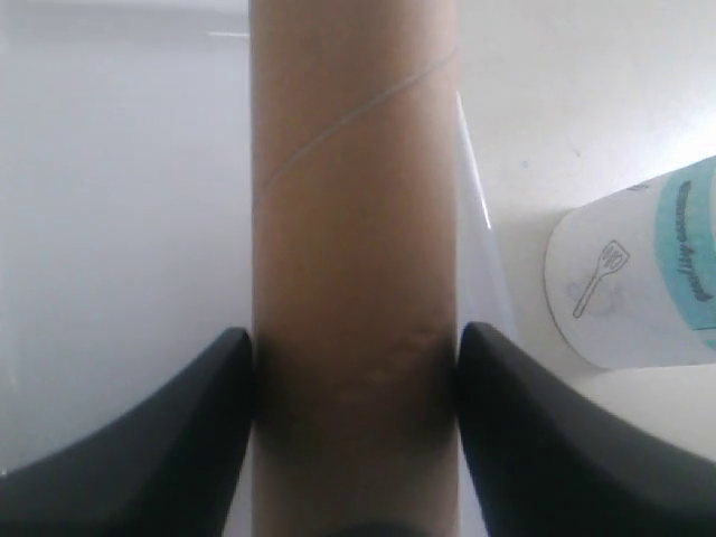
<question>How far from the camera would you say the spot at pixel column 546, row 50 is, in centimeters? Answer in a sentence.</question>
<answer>The z-distance from the camera to the spot at pixel column 546, row 50 is 28.8 cm.</answer>
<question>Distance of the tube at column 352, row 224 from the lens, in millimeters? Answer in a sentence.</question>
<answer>Seen from the camera, the tube at column 352, row 224 lies at a depth of 98 mm.</answer>
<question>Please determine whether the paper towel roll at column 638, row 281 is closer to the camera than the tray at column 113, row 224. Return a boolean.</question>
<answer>False</answer>
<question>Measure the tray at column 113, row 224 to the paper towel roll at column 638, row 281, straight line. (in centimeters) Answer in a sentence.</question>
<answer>distance from the tray at column 113, row 224 to the paper towel roll at column 638, row 281 is roughly 19.2 cm</answer>
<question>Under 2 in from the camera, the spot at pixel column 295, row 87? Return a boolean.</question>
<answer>False</answer>
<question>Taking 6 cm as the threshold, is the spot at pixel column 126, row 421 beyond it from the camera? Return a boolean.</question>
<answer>True</answer>
